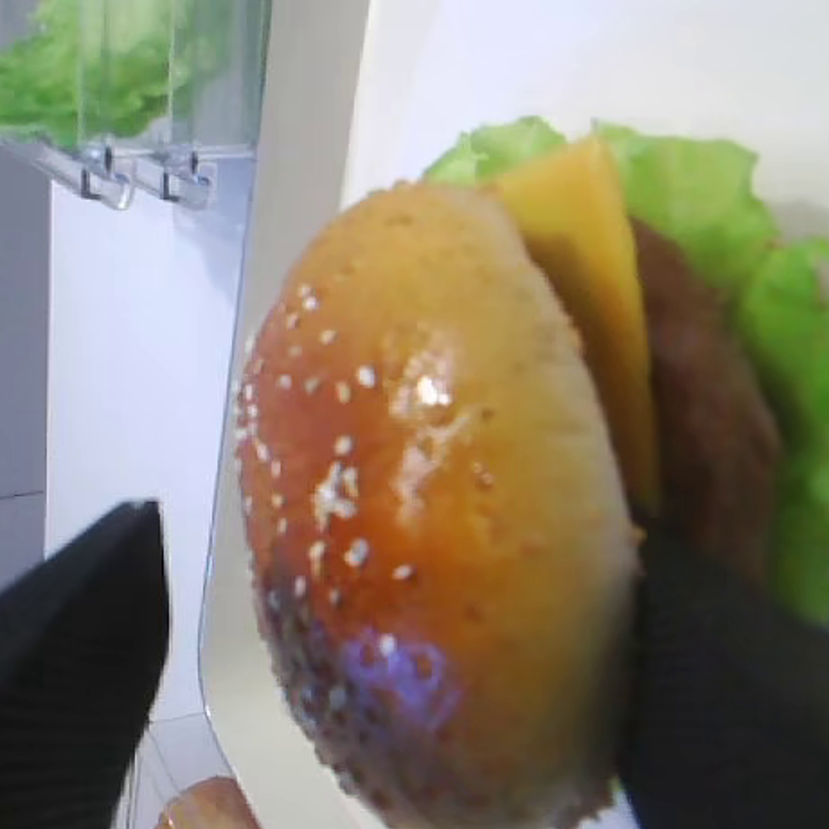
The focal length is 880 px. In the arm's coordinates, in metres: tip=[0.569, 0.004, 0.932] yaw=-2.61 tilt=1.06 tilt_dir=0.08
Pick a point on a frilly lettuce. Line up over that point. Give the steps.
Frilly lettuce: pixel (810, 362)
Going straight down, the gripper lands at: (368, 593)
Error right in the image ≈ 0.032 m
Error up in the image ≈ 0.031 m
Image right, in the arm's axes = (cos(yaw), sin(yaw)) = (cos(-2.61), sin(-2.61)) = (-0.862, -0.507)
Image up, in the arm's axes = (-sin(yaw), cos(yaw)) = (0.507, -0.862)
Move = error right * image right + error up * image up = 0.032 * (-0.862, -0.507) + 0.031 * (0.507, -0.862) = (-0.012, -0.043) m
Target = tip + move = (0.569, 0.004) + (-0.012, -0.043) = (0.557, -0.039) m
Length of the move = sqrt((-0.012)^2 + (-0.043)^2) = 0.045 m
Lined up to begin with (within 0.02 m)? 0.045 >= 0.02, so no
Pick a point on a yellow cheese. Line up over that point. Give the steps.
Yellow cheese: pixel (585, 270)
Going straight down, the gripper lands at: (368, 593)
Error right in the image ≈ 0.024 m
Error up in the image ≈ 0.043 m
Image right, in the arm's axes = (cos(yaw), sin(yaw)) = (cos(-2.61), sin(-2.61)) = (-0.862, -0.507)
Image up, in the arm's axes = (-sin(yaw), cos(yaw)) = (0.507, -0.862)
Move = error right * image right + error up * image up = 0.024 * (-0.862, -0.507) + 0.043 * (0.507, -0.862) = (0.001, -0.049) m
Target = tip + move = (0.569, 0.004) + (0.001, -0.049) = (0.570, -0.045) m
Length of the move = sqrt(0.001^2 + (-0.049)^2) = 0.049 m
Lined up to begin with (within 0.02 m)? 0.049 >= 0.02, so no
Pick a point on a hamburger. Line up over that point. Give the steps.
Hamburger: pixel (450, 502)
Going straight down, the gripper lands at: (368, 593)
Error right in the image ≈ 0.030 m
Error up in the image ≈ 0.016 m
Image right, in the arm's axes = (cos(yaw), sin(yaw)) = (cos(-2.61), sin(-2.61)) = (-0.862, -0.507)
Image up, in the arm's axes = (-sin(yaw), cos(yaw)) = (0.507, -0.862)
Move = error right * image right + error up * image up = 0.030 * (-0.862, -0.507) + 0.016 * (0.507, -0.862) = (-0.018, -0.029) m
Target = tip + move = (0.569, 0.004) + (-0.018, -0.029) = (0.551, -0.025) m
Length of the move = sqrt((-0.018)^2 + (-0.029)^2) = 0.034 m
Lined up to begin with (within 0.02 m)? 0.034 >= 0.02, so no
